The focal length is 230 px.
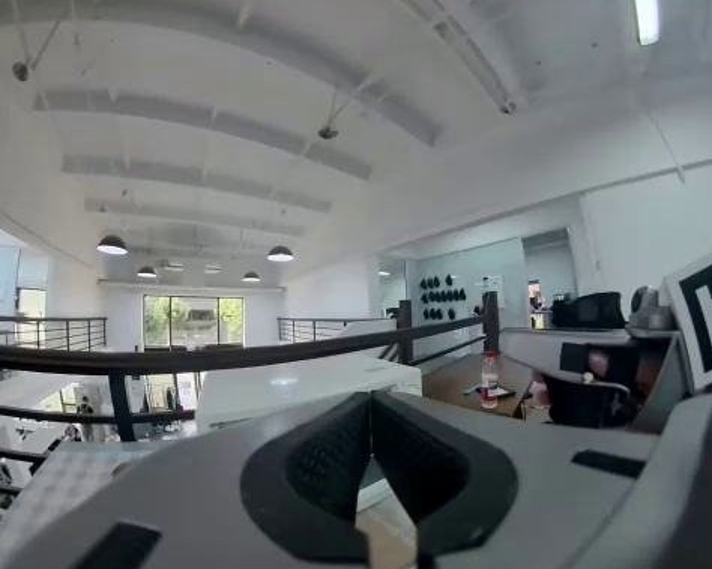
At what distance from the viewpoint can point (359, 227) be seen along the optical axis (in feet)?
14.122

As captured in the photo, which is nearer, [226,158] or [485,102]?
[485,102]

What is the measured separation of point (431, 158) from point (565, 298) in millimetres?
3653

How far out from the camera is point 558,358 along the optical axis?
0.394 feet

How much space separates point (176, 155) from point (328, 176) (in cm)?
264.9

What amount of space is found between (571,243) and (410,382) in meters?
4.403

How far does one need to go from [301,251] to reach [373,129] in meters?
4.028

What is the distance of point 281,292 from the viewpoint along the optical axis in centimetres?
638.7

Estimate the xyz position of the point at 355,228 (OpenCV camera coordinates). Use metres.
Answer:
(-0.017, -1.103, 4.396)

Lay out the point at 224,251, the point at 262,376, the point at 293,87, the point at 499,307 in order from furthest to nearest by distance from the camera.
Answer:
the point at 224,251
the point at 499,307
the point at 293,87
the point at 262,376

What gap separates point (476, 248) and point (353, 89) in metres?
3.675

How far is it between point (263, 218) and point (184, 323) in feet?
11.480

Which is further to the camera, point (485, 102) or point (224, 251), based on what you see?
point (224, 251)

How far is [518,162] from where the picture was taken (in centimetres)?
204.9

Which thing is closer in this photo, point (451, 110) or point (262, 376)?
point (262, 376)

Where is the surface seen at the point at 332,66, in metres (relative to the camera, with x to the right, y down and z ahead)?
(-0.261, -2.275, 1.789)

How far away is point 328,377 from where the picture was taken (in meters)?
0.470

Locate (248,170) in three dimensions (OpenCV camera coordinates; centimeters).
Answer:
(-193.7, -202.9, 357.5)

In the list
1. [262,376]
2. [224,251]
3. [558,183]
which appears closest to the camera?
[262,376]

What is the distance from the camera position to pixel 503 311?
12.623 ft

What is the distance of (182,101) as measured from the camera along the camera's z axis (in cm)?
191.3

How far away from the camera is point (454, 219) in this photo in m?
2.749

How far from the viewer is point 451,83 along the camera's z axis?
1909 mm
